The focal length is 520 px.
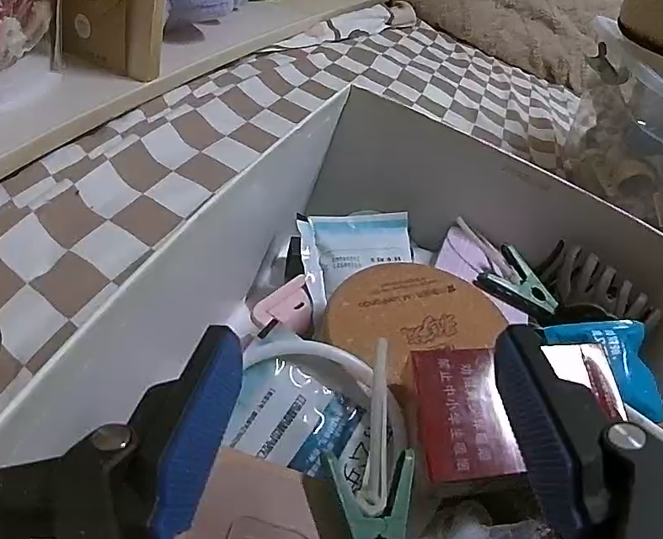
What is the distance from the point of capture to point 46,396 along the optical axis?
0.362ft

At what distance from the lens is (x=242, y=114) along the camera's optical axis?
1.526 ft

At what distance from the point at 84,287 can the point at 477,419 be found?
0.22 m

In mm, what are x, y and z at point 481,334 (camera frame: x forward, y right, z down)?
(245, 72, 33)

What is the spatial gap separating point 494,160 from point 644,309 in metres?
0.14

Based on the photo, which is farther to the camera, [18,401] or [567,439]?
[18,401]

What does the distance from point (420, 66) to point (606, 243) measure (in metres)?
0.49

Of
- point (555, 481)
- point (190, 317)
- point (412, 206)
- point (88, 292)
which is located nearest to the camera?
point (555, 481)

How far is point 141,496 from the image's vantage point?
0.07m

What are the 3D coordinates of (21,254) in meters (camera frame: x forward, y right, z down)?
(0.276, -0.189, -0.003)

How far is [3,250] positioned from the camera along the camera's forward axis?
27.3cm

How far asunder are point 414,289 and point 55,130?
11.30 inches

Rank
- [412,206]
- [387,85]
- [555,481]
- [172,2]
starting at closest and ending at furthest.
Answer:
[555,481] → [412,206] → [172,2] → [387,85]

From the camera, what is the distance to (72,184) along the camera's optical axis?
1.088 ft

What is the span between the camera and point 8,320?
242 mm

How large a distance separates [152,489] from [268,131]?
16.47 inches

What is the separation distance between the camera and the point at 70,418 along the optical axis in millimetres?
126

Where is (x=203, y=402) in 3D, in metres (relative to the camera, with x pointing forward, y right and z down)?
(0.101, -0.026, 0.027)

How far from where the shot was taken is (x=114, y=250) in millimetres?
303

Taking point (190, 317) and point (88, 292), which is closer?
point (190, 317)

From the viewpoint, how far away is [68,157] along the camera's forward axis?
1.150 ft

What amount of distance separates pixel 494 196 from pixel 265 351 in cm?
19.6

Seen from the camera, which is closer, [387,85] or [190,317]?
[190,317]
